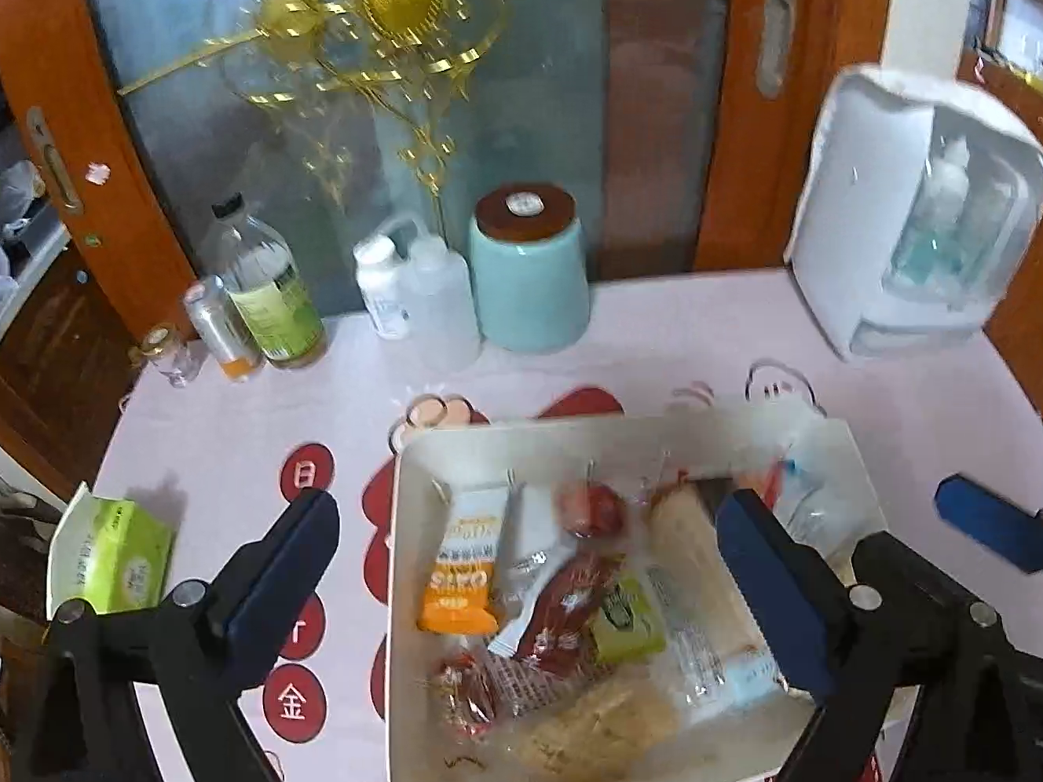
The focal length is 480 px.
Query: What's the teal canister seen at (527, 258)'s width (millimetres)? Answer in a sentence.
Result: A gripper closing on the teal canister seen at (527, 258) needs an opening of about 98 mm.
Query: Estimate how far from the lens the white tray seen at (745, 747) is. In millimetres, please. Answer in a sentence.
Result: From where the picture was taken, the white tray seen at (745, 747) is about 216 mm away.
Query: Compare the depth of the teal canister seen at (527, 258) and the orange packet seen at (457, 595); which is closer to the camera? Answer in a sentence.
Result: Between the teal canister seen at (527, 258) and the orange packet seen at (457, 595), the one that comes first in depth is the orange packet.
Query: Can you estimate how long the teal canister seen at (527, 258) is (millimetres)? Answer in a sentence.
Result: End to end, the teal canister seen at (527, 258) spans about 157 mm.
